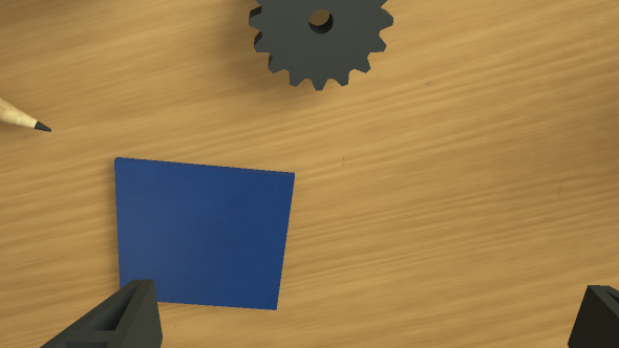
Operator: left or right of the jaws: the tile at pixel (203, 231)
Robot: Left, no doubt.
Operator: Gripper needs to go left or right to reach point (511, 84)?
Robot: right
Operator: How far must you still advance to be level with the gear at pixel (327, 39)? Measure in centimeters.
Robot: I'd say 12.5cm.
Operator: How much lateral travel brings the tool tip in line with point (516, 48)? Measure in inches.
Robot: 3.1in right or so.
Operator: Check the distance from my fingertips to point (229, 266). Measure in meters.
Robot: Looks like 0.173m.
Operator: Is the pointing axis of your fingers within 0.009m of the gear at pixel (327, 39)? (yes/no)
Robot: No.
